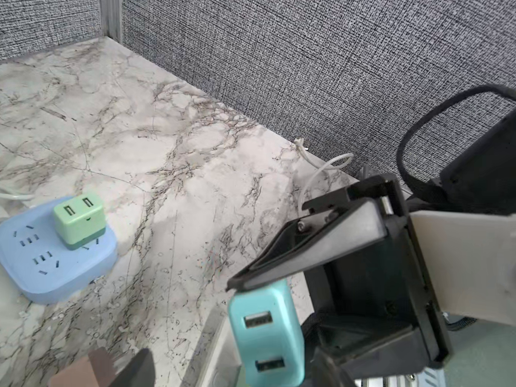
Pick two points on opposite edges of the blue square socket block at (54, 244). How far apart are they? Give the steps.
Real size ≈ 10.2 cm
Edge pixels: (33, 207), (80, 289)
Size in the image = √((80 - 33)² + (289 - 207)²) = 95 px
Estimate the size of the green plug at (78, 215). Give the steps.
Real size ≈ 4.6 cm
Edge pixels: (70, 199), (91, 240)
Size in the image = √((91 - 70)² + (240 - 199)²) = 46 px
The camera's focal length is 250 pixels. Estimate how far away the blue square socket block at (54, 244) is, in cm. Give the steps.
Depth = focal length · real size / size in the image = 250 · 10.2 / 95 = 26.8 cm
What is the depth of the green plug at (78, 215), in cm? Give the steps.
Depth = focal length · real size / size in the image = 250 · 4.6 / 46 = 25.0 cm
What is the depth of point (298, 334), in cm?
11.6
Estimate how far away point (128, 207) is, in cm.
35.6
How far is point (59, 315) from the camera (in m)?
0.257
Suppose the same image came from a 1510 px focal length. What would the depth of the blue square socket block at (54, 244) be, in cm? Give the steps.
Depth = focal length · real size / size in the image = 1510 · 10.2 / 95 = 162.1 cm
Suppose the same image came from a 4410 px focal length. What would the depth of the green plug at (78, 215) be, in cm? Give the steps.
Depth = focal length · real size / size in the image = 4410 · 4.6 / 46 = 441.0 cm
